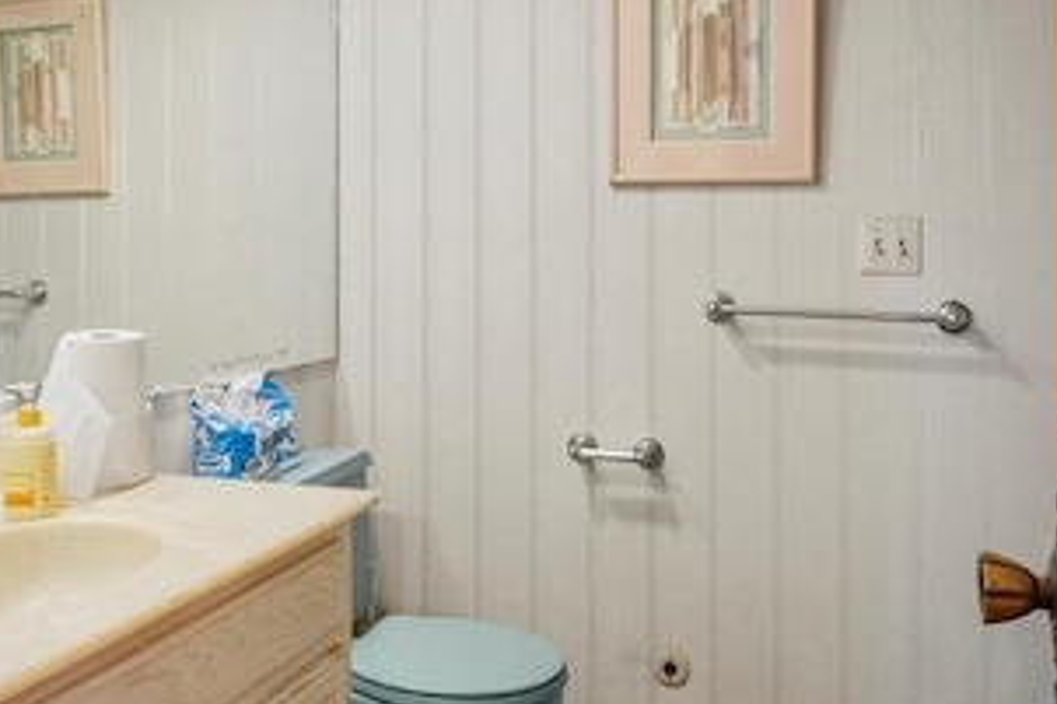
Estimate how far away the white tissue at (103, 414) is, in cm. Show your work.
Edges: (80, 328), (94, 498)
True size ≈ 24.9 cm
Size in the image = sqrt((94 - 80)^2 + (498 - 328)^2) = 171 px
Focal length ≈ 1010 px
Depth = focal length * true size / size in the image = 1010 * 24.9 / 171 = 147.1 cm
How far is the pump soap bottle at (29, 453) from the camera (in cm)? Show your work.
Edges: (25, 402), (31, 519)
True size ≈ 15.7 cm
Size in the image = sqrt((31 - 25)^2 + (519 - 402)^2) = 117 px
Depth = focal length * true size / size in the image = 1010 * 15.7 / 117 = 135.5 cm
